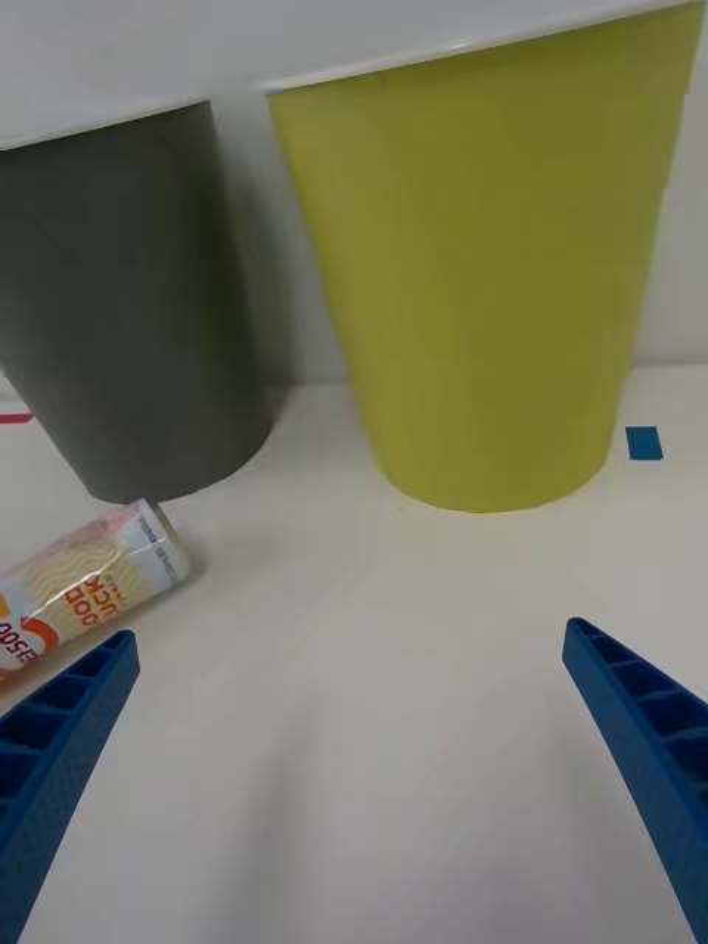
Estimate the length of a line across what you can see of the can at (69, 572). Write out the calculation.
Real size ≈ 5.1 cm
Edge pixels: (53, 543), (99, 626)
Apparent size = √((99 - 53)² + (626 - 543)²) = 95 px
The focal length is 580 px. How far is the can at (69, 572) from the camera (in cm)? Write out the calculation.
Depth = focal length × real size / apparent size = 580 × 5.1 / 95 = 31.1 cm
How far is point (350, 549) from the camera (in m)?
0.339
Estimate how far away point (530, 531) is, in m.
0.325
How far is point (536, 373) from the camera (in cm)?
28.3
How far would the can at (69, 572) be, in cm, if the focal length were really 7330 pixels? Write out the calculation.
Depth = focal length × real size / apparent size = 7330 × 5.1 / 95 = 393.5 cm
